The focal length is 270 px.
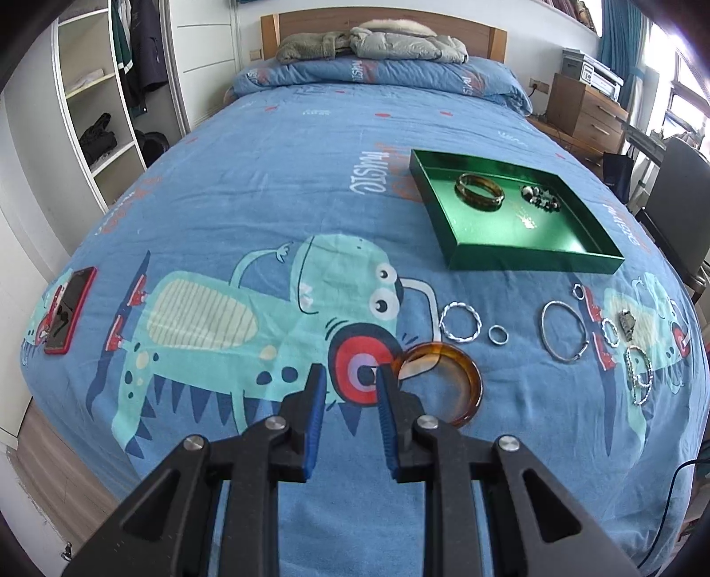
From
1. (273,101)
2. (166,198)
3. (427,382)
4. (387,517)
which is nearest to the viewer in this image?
(387,517)

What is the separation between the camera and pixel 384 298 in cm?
24.8

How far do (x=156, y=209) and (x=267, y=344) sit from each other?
1.197ft

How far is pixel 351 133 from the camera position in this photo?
1.612ft

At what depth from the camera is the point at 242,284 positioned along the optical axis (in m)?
0.261

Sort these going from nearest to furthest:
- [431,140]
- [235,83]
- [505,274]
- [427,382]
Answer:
[427,382], [505,274], [431,140], [235,83]

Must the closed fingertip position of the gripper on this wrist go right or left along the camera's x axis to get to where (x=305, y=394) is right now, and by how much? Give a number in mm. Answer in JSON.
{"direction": "left", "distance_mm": 18}

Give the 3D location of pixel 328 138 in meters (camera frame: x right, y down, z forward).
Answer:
(-0.046, -0.323, 0.478)

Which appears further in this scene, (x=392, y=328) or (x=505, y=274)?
(x=505, y=274)

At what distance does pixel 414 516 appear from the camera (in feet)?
0.474

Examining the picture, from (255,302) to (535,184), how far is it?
501 mm

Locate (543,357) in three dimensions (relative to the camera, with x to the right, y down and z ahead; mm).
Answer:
(181, 55, 207)

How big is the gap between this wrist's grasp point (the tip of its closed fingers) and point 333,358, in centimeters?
8.8

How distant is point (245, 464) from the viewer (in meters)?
0.061

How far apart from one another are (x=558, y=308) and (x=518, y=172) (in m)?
0.281

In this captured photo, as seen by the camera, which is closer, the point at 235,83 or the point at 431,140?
the point at 431,140

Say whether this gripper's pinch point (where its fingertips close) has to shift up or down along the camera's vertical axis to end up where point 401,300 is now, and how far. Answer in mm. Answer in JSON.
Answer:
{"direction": "up", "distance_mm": 33}

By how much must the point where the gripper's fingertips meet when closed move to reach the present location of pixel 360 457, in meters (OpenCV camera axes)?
(0.006, 0.080, 0.042)

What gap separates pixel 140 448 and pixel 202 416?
81 millimetres

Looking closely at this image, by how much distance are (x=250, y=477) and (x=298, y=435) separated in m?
0.022

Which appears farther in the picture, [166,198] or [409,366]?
[166,198]

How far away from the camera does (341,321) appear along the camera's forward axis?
237 millimetres

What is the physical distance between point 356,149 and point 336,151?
37 millimetres

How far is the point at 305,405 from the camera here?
3.68 inches

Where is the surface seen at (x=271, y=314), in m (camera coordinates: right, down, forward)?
(-0.073, 0.014, 0.241)

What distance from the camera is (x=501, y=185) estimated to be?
371mm

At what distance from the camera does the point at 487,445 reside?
0.066 m
